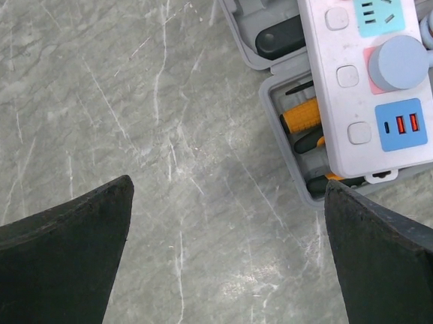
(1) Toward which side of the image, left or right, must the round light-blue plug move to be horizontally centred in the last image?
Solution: Left.
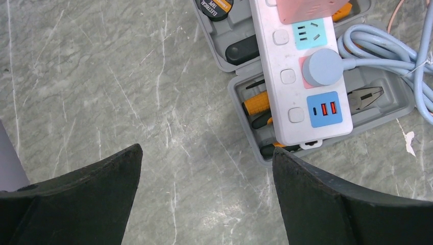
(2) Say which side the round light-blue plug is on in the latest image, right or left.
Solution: Right.
